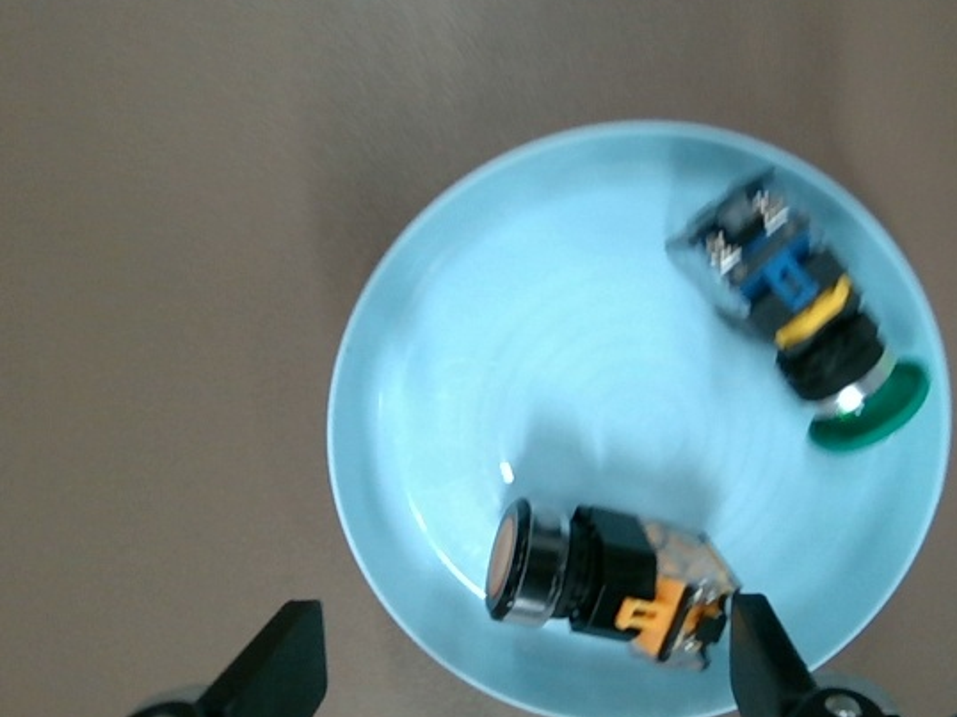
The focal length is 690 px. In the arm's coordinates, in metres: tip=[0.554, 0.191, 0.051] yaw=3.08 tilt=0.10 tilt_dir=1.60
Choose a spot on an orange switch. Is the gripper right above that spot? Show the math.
Orange switch: at (595, 573)
Spot straight below the gripper: (535, 564)
Error right in the image ~ 0.016 m
Error up in the image ~ -0.007 m
Image right, in the arm's axes = (cos(yaw), sin(yaw)) = (cos(3.08), sin(3.08)) = (-0.998, 0.062)
Image up, in the arm's axes = (-sin(yaw), cos(yaw)) = (-0.062, -0.998)
Move = error right * image right + error up * image up = 0.016 * (-0.998, 0.062) + (-0.007) * (-0.062, -0.998) = (-0.016, 0.008) m
New position = tip + move = (0.554, 0.191) + (-0.016, 0.008) = (0.538, 0.199) m
Length of the move = sqrt((-0.016)**2 + 0.008**2) = 0.018 m
Lined up (within 0.02 m)? 0.018 < 0.02, so yes
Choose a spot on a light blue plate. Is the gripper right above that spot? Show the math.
Light blue plate: at (536, 326)
Spot straight below the gripper: (535, 564)
Error right in the image ~ 0.000 m
Error up in the image ~ 0.059 m
Image right, in the arm's axes = (cos(yaw), sin(yaw)) = (cos(3.08), sin(3.08)) = (-0.998, 0.062)
Image up, in the arm's axes = (-sin(yaw), cos(yaw)) = (-0.062, -0.998)
Move = error right * image right + error up * image up = 0.000 * (-0.998, 0.062) + 0.059 * (-0.062, -0.998) = (-0.004, -0.059) m
New position = tip + move = (0.554, 0.191) + (-0.004, -0.059) = (0.550, 0.132) m
Length of the move = sqrt((-0.004)**2 + (-0.059)**2) = 0.059 m
Lined up (within 0.02 m)? 0.059 >= 0.02, so no
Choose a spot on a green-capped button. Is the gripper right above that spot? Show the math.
Green-capped button: at (808, 315)
Spot straight below the gripper: (535, 564)
Error right in the image ~ 0.073 m
Error up in the image ~ 0.066 m
Image right, in the arm's axes = (cos(yaw), sin(yaw)) = (cos(3.08), sin(3.08)) = (-0.998, 0.062)
Image up, in the arm's axes = (-sin(yaw), cos(yaw)) = (-0.062, -0.998)
Move = error right * image right + error up * image up = 0.073 * (-0.998, 0.062) + 0.066 * (-0.062, -0.998) = (-0.077, -0.061) m
New position = tip + move = (0.554, 0.191) + (-0.077, -0.061) = (0.477, 0.130) m
Length of the move = sqrt((-0.077)**2 + (-0.061)**2) = 0.098 m
Lined up (within 0.02 m)? 0.098 >= 0.02, so no
